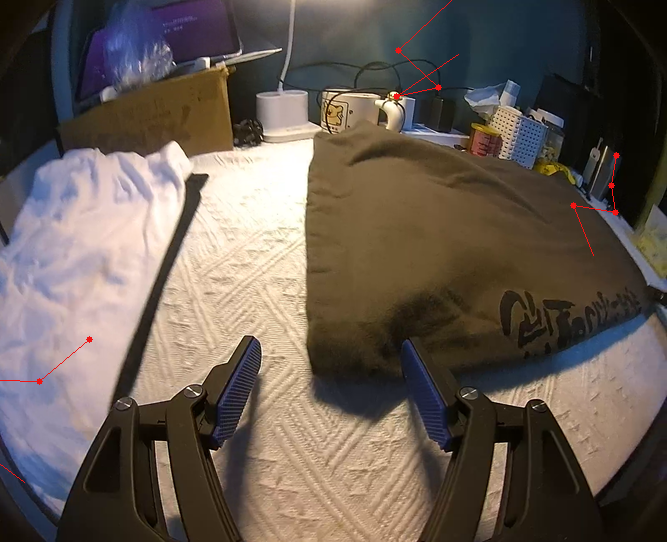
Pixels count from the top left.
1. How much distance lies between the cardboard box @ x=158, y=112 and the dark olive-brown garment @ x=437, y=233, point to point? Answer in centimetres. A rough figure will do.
The distance of the cardboard box @ x=158, y=112 from the dark olive-brown garment @ x=437, y=233 is about 35 centimeters.
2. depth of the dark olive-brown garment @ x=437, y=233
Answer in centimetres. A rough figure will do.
Seen from the camera, the dark olive-brown garment @ x=437, y=233 lies at a depth of 18 centimeters.
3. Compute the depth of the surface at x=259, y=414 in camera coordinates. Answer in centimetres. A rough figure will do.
From where the picture was taken, the surface at x=259, y=414 is about 11 centimeters away.
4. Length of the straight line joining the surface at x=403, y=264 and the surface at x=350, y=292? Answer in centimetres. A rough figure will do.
The distance of the surface at x=403, y=264 from the surface at x=350, y=292 is about 4 centimeters.
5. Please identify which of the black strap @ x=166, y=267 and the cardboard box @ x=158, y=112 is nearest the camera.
Depth-wise, of the black strap @ x=166, y=267 and the cardboard box @ x=158, y=112, the nearer is the black strap.
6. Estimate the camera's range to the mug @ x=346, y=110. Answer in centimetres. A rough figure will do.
The distance between the camera and the mug @ x=346, y=110 comes out to 33 centimeters.
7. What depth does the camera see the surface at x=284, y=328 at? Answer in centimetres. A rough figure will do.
The picture puts the surface at x=284, y=328 at a depth of 14 centimeters.
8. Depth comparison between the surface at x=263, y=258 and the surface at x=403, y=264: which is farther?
Given the surface at x=263, y=258 and the surface at x=403, y=264, the farther one from the lens is the surface at x=263, y=258.
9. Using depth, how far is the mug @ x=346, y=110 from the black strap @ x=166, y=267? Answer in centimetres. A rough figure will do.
As the crow flies, the mug @ x=346, y=110 to the black strap @ x=166, y=267 is 33 centimeters.
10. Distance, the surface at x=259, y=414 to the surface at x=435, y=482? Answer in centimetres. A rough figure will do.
The surface at x=259, y=414 and the surface at x=435, y=482 sit about 9 centimeters from each other.
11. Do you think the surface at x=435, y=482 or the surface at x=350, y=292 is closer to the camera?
Between the surface at x=435, y=482 and the surface at x=350, y=292, the one closer to the camera is the surface at x=435, y=482.
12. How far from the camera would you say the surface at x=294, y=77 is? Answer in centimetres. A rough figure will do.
The camera is separated from the surface at x=294, y=77 by 35 centimeters.
